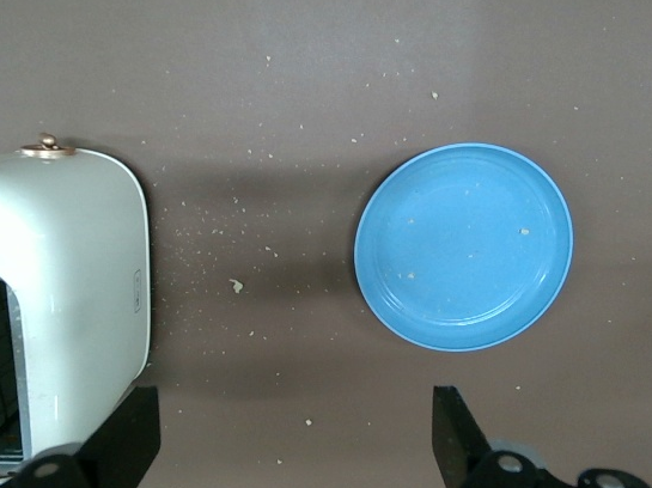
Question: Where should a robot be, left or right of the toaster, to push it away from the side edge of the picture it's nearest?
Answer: Left

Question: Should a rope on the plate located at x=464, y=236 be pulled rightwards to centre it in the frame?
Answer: No

